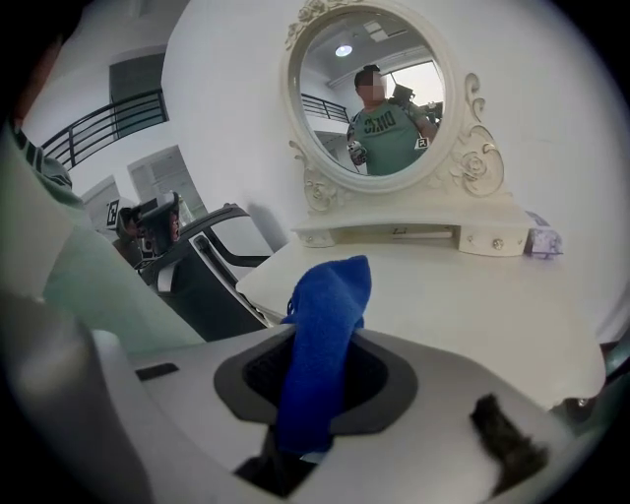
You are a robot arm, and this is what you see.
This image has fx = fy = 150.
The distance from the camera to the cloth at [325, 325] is 8.3 cm.
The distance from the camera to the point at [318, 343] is 7.8 cm.
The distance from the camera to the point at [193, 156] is 115.4 cm.
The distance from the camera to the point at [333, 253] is 49.9 cm.
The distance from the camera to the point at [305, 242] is 59.7 cm.
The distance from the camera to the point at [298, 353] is 7.7 cm.
